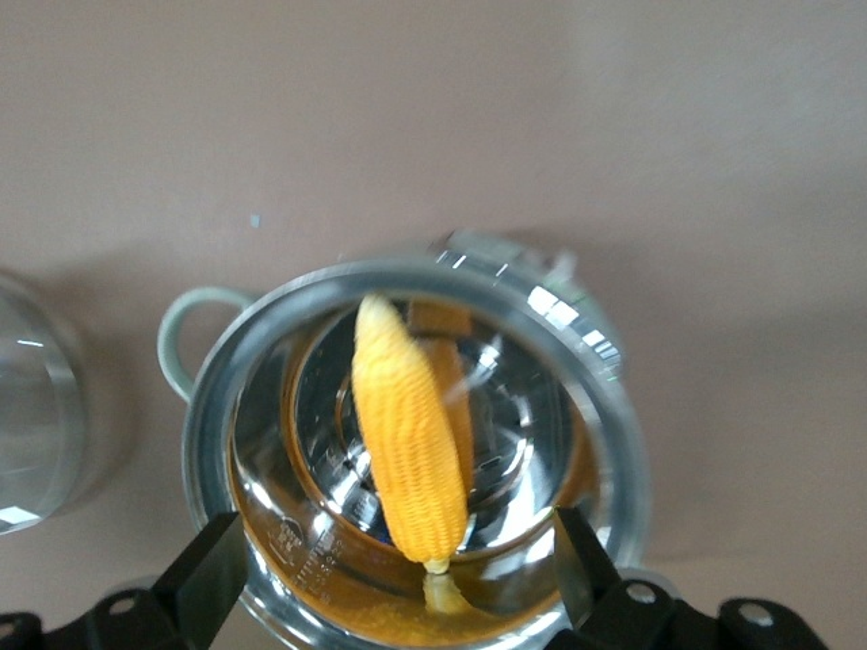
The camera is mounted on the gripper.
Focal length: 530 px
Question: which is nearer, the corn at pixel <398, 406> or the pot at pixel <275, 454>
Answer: The corn

